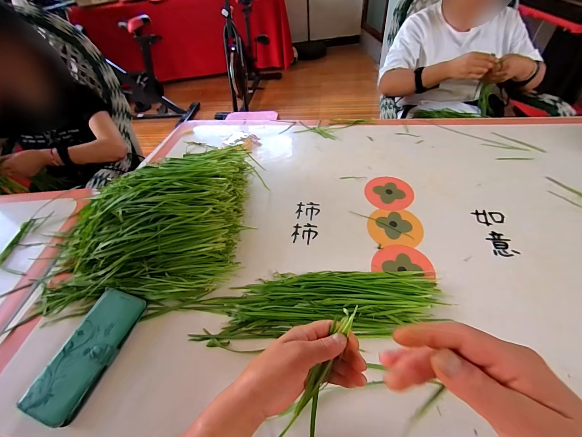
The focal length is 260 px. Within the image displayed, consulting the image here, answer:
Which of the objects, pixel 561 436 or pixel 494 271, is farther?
pixel 494 271

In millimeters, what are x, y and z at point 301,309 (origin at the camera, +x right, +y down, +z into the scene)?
(16, 132, 379)

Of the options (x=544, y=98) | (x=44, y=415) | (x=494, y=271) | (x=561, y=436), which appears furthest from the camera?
(x=544, y=98)

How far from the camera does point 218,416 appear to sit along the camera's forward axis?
24.5cm

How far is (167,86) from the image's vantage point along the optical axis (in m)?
2.463

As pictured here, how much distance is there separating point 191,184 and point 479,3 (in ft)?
3.502

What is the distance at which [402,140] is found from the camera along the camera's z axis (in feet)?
2.130

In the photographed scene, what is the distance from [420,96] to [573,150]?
1.894 feet

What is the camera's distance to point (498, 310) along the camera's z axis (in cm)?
36.5

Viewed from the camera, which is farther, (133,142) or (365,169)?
(133,142)

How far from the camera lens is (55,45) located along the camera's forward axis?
872 millimetres

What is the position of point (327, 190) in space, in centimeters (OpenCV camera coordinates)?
(7.7, -5.9, 55.6)

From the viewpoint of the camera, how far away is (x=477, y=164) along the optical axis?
562mm

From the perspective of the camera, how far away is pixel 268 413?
0.840 ft

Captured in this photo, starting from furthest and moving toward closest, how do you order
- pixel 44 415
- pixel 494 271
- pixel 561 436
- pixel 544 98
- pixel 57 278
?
pixel 544 98, pixel 57 278, pixel 494 271, pixel 44 415, pixel 561 436

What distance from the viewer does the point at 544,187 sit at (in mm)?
498

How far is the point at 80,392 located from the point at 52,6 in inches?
97.76

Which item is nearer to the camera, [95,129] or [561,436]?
[561,436]

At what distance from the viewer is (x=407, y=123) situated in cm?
69.8

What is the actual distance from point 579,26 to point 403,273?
1764mm

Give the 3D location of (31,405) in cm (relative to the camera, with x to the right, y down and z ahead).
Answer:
(-31.3, 22.6, 31.7)

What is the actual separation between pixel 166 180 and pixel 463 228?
0.519 m

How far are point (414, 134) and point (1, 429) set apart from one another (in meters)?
0.882
